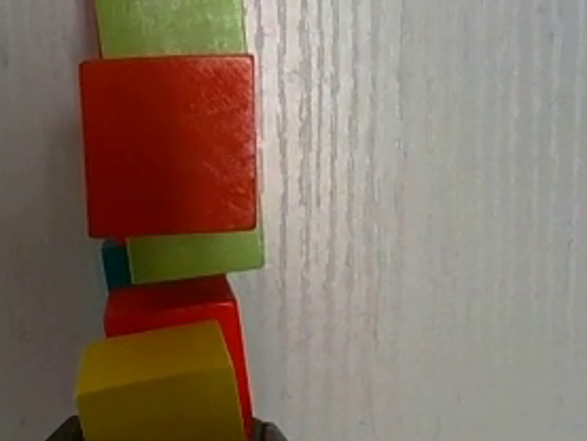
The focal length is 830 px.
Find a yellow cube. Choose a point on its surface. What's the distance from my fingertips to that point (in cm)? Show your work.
Where the fingertips would meet: at (175, 440), depth ~ 14.9 cm
Yellow cube: at (159, 418), depth ~ 12.9 cm
Forward = object depth - fingertip depth = 12.9 - 14.9 = -2.0 cm
Right of the fingertips ~ -0.2 cm
Down from the fingertips ~ -0.6 cm
Distance = sqrt(forward**2 + right**2 + down**2) = sqrt((-2.0)**2 + (-0.2)**2 + (-0.6)**2) = 2.1 cm
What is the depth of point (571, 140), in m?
0.184
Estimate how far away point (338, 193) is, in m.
0.183
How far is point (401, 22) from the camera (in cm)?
17.4
